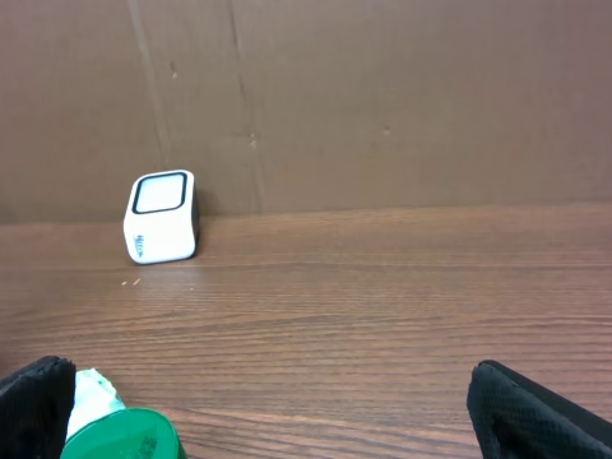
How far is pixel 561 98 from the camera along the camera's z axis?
0.529 m

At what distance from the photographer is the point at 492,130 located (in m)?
0.556

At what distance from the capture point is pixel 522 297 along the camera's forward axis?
410mm

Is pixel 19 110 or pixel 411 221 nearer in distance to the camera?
pixel 411 221

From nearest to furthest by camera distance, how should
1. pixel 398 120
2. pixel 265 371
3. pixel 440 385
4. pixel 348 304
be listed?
pixel 440 385 < pixel 265 371 < pixel 348 304 < pixel 398 120

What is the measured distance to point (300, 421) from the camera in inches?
11.85

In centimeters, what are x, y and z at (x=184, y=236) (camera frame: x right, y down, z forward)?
(-15.8, 0.9, 52.4)

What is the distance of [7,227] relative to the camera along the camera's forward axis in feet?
2.347

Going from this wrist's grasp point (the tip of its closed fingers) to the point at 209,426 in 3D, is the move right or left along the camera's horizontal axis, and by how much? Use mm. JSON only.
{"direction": "left", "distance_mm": 64}

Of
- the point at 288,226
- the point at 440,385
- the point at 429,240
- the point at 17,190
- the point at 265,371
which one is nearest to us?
the point at 440,385

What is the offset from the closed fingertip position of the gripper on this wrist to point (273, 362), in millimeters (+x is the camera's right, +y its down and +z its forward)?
(-21, 80, 262)

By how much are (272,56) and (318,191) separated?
0.201 meters

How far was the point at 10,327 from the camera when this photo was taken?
43.4cm

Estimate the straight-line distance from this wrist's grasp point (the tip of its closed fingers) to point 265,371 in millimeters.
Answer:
268

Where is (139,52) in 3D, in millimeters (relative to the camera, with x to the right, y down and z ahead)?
(-240, -255, 576)

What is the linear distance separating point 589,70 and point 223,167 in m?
0.486

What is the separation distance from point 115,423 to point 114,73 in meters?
0.546

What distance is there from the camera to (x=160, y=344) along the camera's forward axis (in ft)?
1.273

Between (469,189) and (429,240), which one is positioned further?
(469,189)

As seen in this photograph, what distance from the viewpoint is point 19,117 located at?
65.4cm

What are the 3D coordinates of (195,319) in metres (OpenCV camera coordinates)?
(-0.115, 0.093, 0.421)

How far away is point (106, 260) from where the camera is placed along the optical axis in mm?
556

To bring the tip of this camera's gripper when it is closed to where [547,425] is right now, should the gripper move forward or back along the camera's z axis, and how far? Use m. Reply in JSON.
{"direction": "back", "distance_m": 0.022}

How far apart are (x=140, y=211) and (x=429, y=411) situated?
41.4 cm

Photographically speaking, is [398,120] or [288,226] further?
[288,226]

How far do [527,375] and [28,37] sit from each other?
30.01 inches

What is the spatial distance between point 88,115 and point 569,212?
2.321 ft
